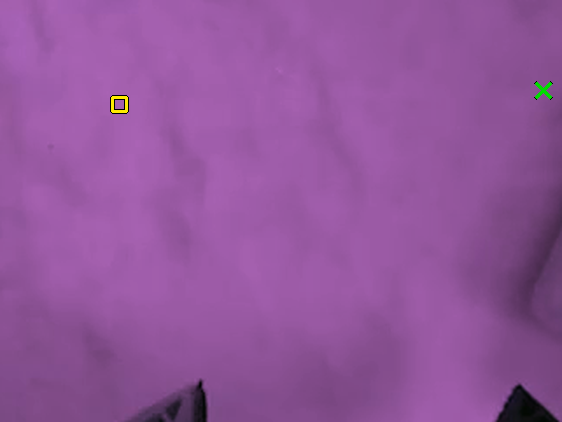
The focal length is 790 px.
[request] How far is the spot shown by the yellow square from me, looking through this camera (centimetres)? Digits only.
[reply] 16.0
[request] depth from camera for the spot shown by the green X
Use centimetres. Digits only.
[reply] 14.6
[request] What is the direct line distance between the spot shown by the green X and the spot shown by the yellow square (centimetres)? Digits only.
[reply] 8.1
